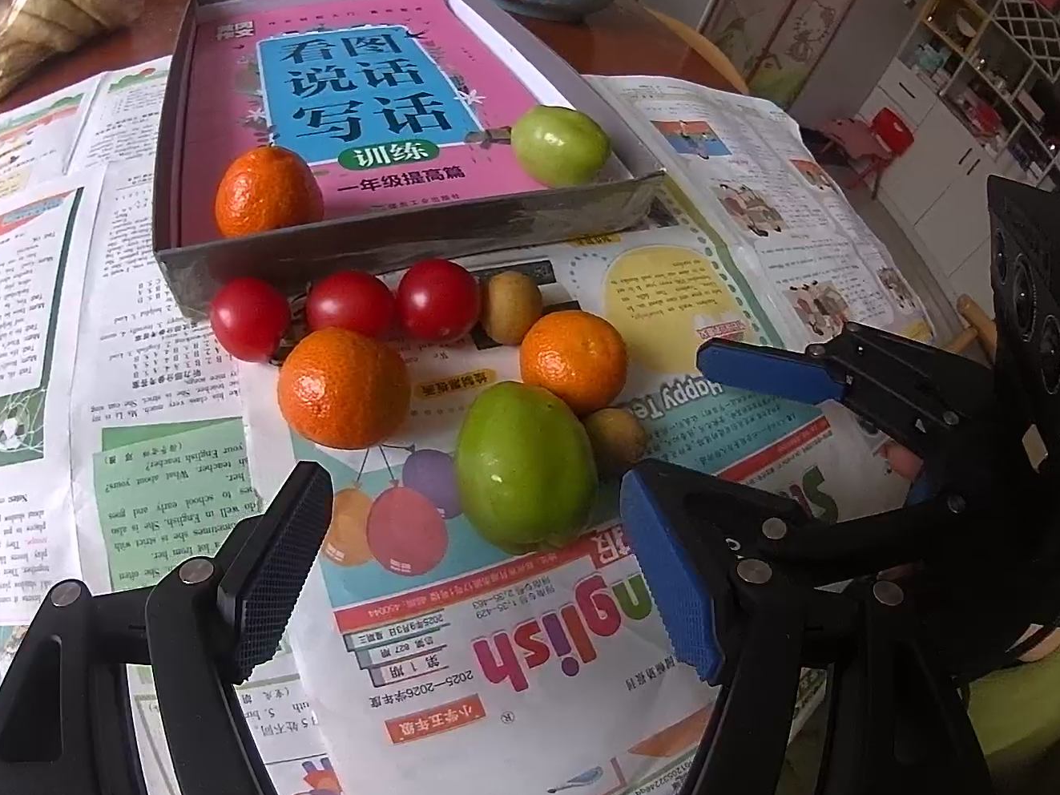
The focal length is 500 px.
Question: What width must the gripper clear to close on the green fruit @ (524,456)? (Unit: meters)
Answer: 0.040 m.

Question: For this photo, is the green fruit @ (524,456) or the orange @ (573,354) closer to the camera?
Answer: The green fruit.

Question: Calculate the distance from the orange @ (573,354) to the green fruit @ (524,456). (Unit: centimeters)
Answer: 4.7 cm.

